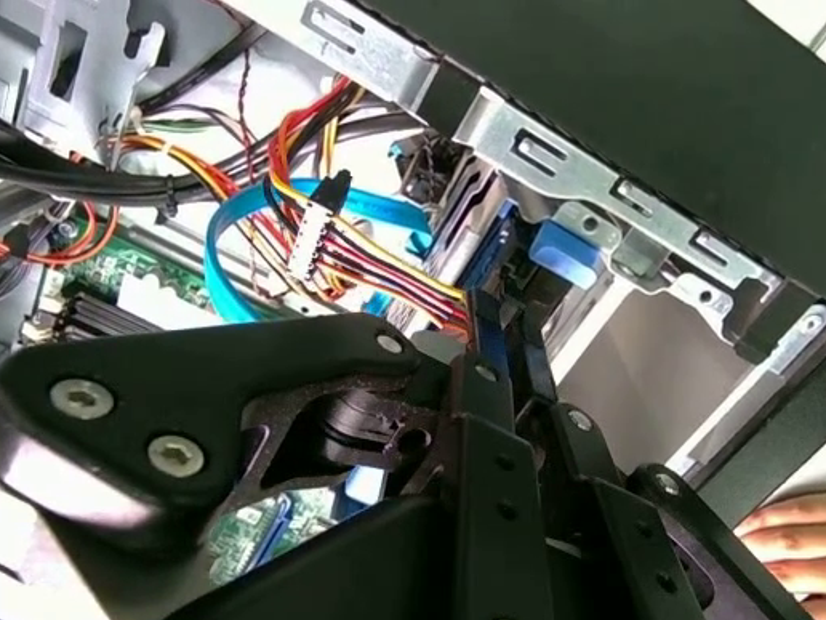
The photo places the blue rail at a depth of 6.0 inches.
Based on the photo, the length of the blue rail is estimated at 0.7 inches.
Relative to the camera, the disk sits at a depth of 7.0 inches.
